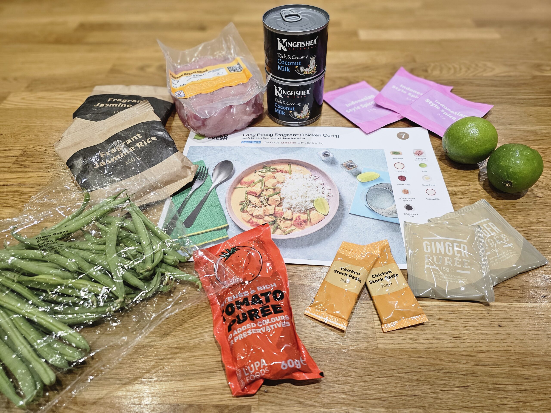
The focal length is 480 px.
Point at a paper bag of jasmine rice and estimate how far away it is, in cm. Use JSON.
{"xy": [126, 155], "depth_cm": 54.8}
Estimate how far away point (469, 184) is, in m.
0.54
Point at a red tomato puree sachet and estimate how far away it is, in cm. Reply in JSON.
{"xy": [253, 312], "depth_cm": 42.6}
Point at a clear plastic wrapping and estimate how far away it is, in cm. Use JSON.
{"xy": [209, 83], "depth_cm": 59.5}
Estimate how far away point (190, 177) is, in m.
0.54
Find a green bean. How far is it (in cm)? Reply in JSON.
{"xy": [72, 223], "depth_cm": 46.3}
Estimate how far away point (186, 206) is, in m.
0.53
